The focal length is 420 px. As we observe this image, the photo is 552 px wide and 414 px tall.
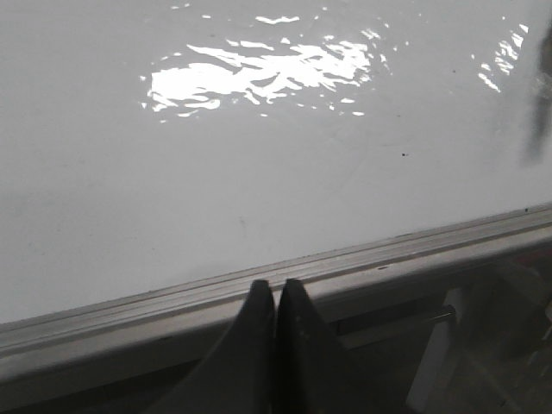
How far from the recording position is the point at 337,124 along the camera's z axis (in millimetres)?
192

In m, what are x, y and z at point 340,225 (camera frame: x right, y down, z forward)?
(0.027, 0.015, 0.182)

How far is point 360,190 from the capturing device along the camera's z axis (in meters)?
0.188

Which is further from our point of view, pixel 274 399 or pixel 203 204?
pixel 203 204

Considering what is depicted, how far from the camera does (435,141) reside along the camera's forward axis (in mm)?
202

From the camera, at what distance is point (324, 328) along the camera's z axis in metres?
0.087

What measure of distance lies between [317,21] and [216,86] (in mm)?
59

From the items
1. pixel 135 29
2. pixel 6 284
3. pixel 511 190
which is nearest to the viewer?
pixel 6 284

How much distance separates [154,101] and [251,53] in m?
0.048

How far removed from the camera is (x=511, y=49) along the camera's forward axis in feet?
0.741

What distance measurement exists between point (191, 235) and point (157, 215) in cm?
1.5

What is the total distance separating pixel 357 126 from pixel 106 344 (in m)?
0.135

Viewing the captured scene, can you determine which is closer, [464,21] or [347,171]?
[347,171]

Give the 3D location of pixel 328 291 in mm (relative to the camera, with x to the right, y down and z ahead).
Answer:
(21, 41, 171)

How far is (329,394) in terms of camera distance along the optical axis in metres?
0.065

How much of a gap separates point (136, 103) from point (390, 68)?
0.387 feet

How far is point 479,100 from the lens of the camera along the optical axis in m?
0.214

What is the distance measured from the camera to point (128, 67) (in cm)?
17.6

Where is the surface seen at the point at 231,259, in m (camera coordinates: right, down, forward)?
(-0.018, 0.028, 0.169)

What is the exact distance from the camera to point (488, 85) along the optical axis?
0.217 metres

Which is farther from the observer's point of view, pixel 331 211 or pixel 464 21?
pixel 464 21

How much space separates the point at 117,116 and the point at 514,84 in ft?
0.638

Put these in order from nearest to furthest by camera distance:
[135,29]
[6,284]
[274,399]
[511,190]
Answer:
[274,399]
[6,284]
[135,29]
[511,190]
